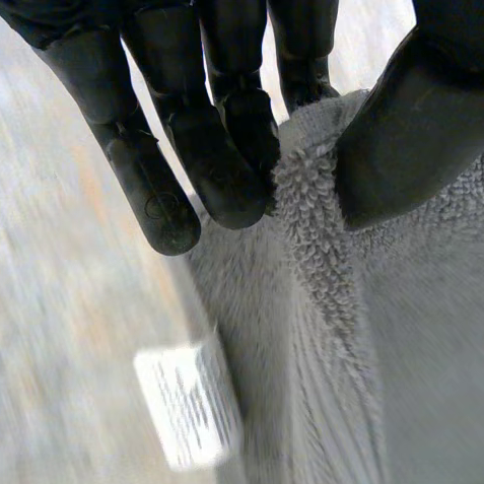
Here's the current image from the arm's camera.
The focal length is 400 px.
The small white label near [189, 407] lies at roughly 485 mm from the camera.
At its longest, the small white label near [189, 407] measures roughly 147 mm.
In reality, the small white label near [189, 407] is 102 mm wide.
